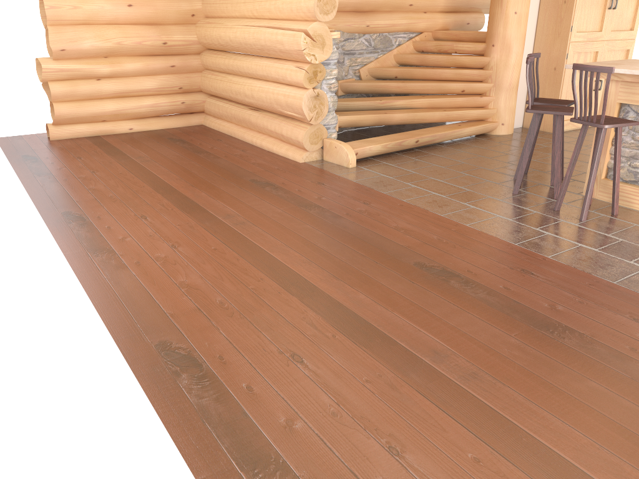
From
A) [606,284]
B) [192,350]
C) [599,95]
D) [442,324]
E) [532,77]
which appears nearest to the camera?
[192,350]

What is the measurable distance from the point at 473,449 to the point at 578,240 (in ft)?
9.04

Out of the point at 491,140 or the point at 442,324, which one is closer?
the point at 442,324

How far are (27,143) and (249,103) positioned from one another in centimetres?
318

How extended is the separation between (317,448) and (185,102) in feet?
24.7

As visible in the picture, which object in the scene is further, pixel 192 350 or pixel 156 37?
pixel 156 37

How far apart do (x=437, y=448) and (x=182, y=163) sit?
5303 mm

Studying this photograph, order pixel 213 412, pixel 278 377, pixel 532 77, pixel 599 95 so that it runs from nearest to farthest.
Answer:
pixel 213 412
pixel 278 377
pixel 532 77
pixel 599 95

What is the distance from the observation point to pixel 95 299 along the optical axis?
3580 mm

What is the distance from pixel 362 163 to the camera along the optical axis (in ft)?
22.3

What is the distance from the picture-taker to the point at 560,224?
15.9 ft

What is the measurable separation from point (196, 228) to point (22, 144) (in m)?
4.53

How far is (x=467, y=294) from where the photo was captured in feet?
12.0

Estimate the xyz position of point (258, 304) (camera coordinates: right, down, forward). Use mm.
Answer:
(-392, 412, 3527)

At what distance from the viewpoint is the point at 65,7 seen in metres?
7.58

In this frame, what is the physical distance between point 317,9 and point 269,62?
3.90 ft

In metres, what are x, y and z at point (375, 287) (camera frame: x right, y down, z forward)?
(0.38, 0.33, 3.74)

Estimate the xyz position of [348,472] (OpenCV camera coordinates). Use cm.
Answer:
(12, 94, 224)

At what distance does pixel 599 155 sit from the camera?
478 cm

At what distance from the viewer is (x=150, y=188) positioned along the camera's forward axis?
231 inches

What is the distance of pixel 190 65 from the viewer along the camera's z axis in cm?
873

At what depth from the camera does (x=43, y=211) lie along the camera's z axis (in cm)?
516

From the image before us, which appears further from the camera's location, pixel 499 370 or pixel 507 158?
pixel 507 158
